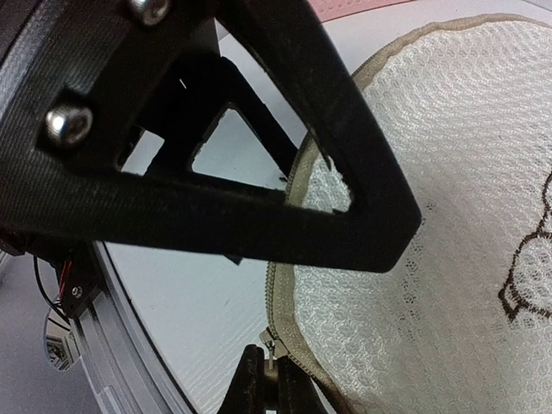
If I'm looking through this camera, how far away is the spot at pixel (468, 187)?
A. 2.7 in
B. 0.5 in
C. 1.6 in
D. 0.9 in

A. 2.7 in

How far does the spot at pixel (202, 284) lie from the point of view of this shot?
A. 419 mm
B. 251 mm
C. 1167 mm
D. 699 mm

B. 251 mm

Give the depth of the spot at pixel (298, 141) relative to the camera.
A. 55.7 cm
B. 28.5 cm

B. 28.5 cm

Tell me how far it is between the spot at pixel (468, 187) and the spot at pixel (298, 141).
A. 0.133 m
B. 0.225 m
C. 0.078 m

B. 0.225 m

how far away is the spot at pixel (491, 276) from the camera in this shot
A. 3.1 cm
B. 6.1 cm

B. 6.1 cm

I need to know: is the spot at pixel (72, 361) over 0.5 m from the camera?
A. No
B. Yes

A. No

